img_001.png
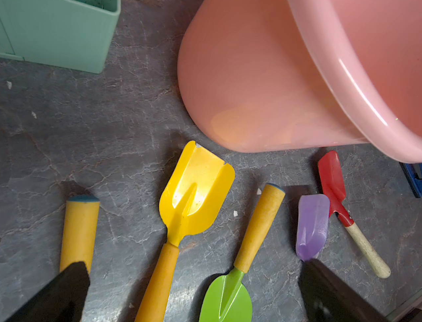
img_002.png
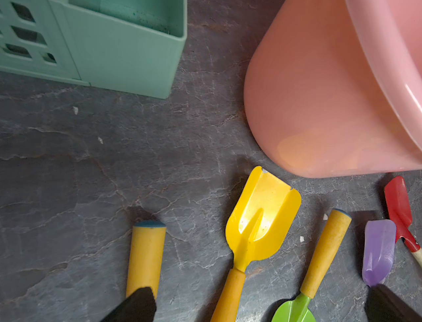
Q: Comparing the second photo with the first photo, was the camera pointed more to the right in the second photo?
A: no
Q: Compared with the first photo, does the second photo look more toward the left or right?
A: left
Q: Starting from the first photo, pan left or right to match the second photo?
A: left
